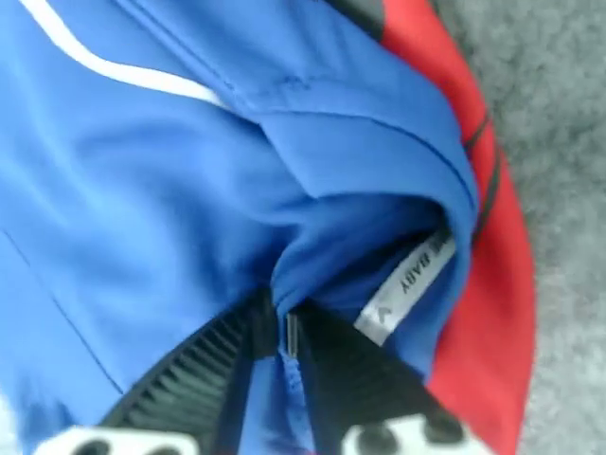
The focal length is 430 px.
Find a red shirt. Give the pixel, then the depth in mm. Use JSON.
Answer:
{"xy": [483, 285], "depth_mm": 123}

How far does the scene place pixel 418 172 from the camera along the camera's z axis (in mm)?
111

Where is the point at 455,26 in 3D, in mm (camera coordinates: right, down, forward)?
(45, -59, 126)

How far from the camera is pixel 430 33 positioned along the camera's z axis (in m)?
0.116

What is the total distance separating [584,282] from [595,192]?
28 millimetres

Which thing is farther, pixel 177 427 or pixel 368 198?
pixel 368 198

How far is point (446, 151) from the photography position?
4.37 inches

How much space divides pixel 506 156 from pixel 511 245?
30 millimetres

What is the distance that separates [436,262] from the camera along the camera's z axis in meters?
0.119

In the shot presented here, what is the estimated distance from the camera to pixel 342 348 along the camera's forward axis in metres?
0.103

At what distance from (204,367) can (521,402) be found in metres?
0.094

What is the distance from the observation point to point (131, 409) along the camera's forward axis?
84 millimetres

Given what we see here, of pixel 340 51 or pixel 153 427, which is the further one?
pixel 340 51

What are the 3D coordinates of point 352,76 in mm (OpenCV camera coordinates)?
(14, -40, 113)

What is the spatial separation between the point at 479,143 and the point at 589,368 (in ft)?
0.273

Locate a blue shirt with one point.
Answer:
[190,190]

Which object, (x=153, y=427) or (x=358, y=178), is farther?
(x=358, y=178)

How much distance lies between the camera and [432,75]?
0.384 feet

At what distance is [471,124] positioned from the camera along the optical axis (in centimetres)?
11.6
